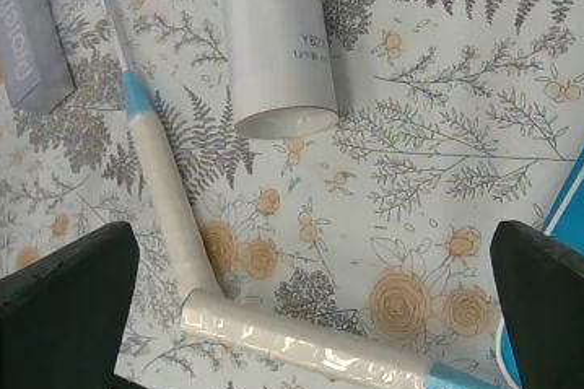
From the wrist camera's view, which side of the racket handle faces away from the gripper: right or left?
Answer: left
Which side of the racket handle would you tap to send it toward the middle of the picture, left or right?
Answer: left
